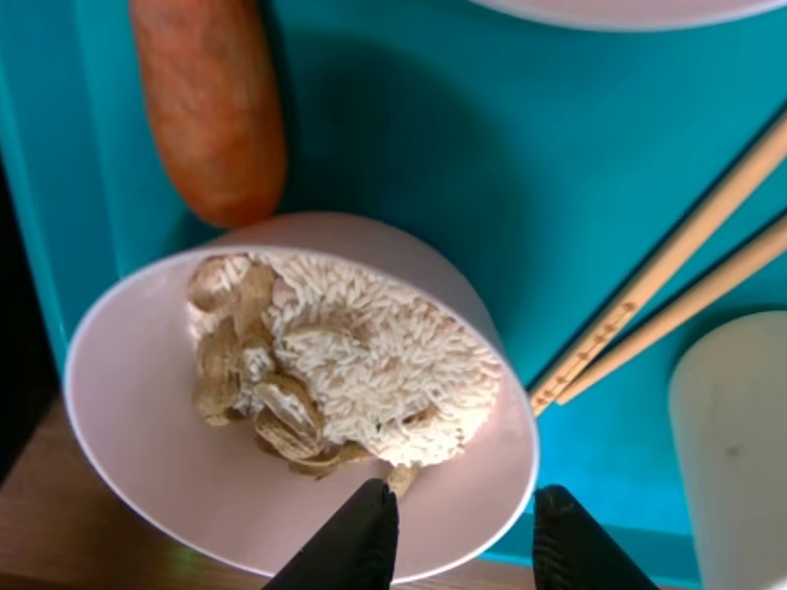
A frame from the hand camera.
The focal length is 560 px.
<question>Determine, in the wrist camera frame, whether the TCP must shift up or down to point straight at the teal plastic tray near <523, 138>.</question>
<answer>Direction: up.</answer>
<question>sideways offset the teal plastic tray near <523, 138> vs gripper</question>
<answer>I'd say 1.5 cm right.</answer>
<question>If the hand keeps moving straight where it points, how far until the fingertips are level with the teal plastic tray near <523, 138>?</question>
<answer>7.8 cm.</answer>
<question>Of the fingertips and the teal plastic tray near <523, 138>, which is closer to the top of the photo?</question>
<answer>The teal plastic tray near <523, 138> is nearer the top of the photo than the fingertips.</answer>
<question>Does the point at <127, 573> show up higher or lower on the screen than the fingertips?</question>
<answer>The point at <127, 573> is lower in the image.</answer>
